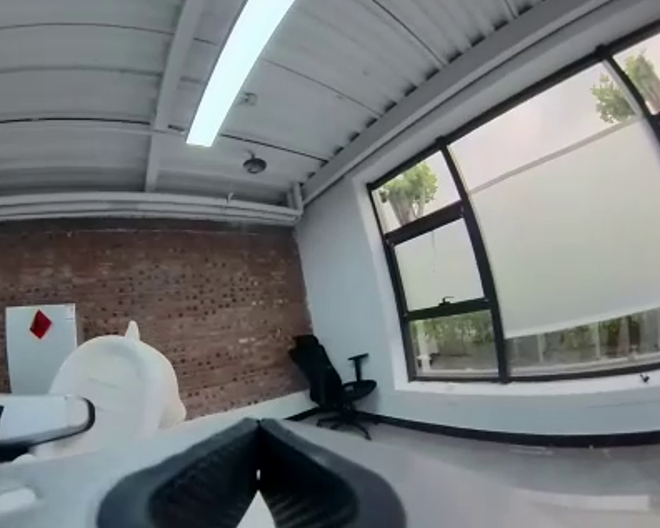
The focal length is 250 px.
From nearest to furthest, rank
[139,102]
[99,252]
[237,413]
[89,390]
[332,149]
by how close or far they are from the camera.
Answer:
1. [89,390]
2. [139,102]
3. [99,252]
4. [237,413]
5. [332,149]

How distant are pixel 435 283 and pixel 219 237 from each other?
7.467 feet

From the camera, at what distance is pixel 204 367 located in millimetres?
2078

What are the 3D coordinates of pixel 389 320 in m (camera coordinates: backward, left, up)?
(-2.397, -0.576, -0.529)

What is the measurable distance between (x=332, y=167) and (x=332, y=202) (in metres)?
0.391

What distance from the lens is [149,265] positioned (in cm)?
200.2

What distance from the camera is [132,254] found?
192.0 centimetres

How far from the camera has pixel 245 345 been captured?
244.1 cm

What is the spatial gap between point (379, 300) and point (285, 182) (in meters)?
1.747

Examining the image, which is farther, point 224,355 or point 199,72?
point 224,355

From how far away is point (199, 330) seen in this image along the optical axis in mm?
2158

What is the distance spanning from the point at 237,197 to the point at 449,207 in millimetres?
2280

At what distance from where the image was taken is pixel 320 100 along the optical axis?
191.9cm

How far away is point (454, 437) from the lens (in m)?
1.784

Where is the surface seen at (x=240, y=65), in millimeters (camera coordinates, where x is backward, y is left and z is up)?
(-1089, 399, 1056)

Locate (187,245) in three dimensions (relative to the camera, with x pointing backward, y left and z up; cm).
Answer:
(-233.3, 147.0, 22.4)

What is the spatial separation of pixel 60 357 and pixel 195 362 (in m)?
1.240

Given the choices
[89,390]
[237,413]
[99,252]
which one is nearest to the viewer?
[89,390]

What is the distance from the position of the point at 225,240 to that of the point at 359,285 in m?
1.544

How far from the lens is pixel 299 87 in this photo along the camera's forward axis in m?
1.737

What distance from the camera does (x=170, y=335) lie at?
1956mm

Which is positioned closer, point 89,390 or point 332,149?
point 89,390
